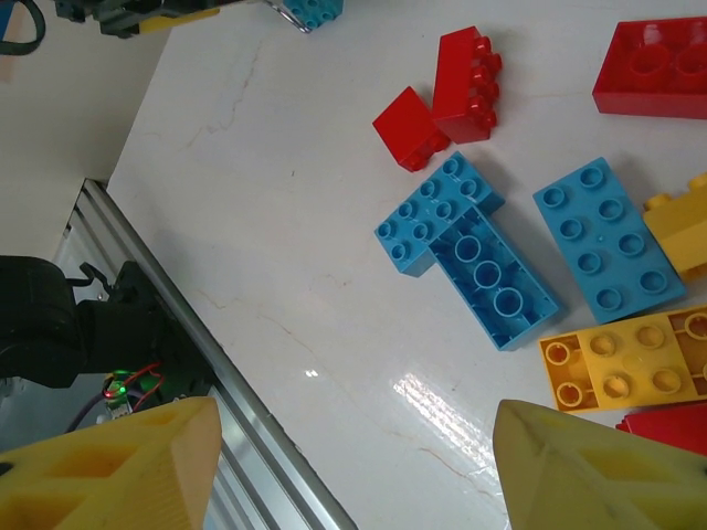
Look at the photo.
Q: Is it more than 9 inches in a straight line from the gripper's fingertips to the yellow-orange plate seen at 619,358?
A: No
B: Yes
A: A: No
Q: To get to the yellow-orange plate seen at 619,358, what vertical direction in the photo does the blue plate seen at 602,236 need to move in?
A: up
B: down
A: B: down
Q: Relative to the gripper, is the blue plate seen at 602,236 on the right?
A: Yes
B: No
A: A: Yes
